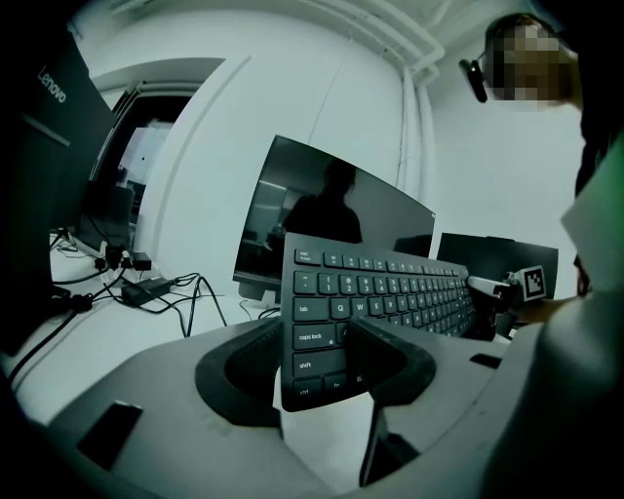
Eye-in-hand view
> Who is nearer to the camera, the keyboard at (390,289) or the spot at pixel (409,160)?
The keyboard at (390,289).
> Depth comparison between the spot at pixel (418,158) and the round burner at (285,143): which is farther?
I can't find the round burner in this picture.
